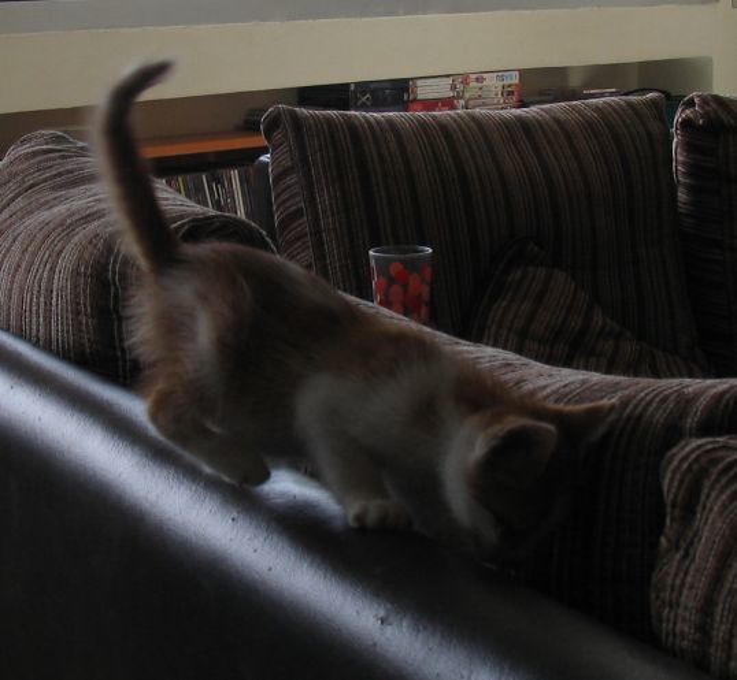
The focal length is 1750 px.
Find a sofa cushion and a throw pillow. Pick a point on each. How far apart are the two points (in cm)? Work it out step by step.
Sofa cushion: at (489, 203), depth ~ 254.5 cm
Throw pillow: at (559, 322), depth ~ 250.1 cm
Offset in the image plane ~ 19.9 cm
Depth offset = 254.5 - 250.1 = 4.4 cm
Total distance = sqrt(offset in the image plane**2 + depth offset**2) = sqrt(19.9**2 + 4.4**2) = 20.4 cm
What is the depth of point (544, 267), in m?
2.54
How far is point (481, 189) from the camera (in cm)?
254.5
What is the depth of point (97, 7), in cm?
358.4
